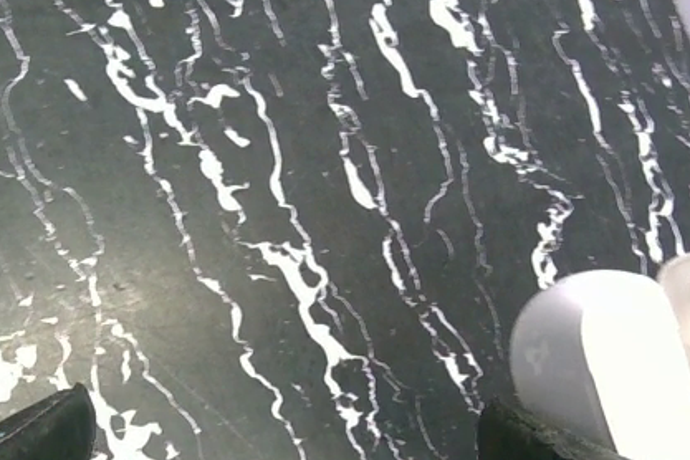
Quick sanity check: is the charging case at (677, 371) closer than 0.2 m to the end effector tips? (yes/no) Yes
